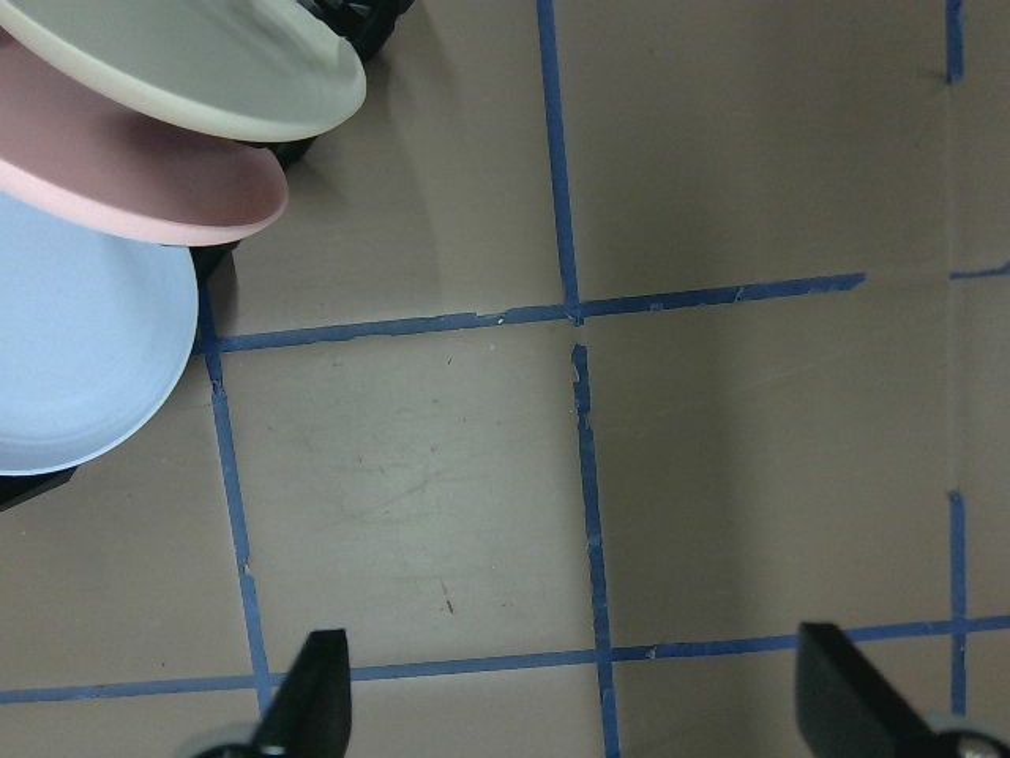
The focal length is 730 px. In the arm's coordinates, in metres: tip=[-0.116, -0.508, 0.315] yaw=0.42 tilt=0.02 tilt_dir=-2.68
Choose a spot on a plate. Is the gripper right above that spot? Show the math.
Plate: pixel (97, 307)
Spot straight below the gripper: (543, 412)
Gap right in the picture ≈ -0.284 m
Gap up in the picture ≈ 0.077 m
Picture right, in the arm's axes = (cos(yaw), sin(yaw)) = (cos(0.42), sin(0.42)) = (0.913, 0.408)
Picture up, in the arm's axes = (-sin(yaw), cos(yaw)) = (-0.408, 0.913)
Move = gap right × picture right + gap up × picture up = -0.284 × (0.913, 0.408) + 0.077 × (-0.408, 0.913) = (-0.291, -0.046) m
Goal = tip + move = (-0.116, -0.508) + (-0.291, -0.046) = (-0.407, -0.554) m
Length of the move = √((-0.291)² + (-0.046)²) = 0.295 m
Lined up (within 0.02 m)? 0.295 ≥ 0.02, so no
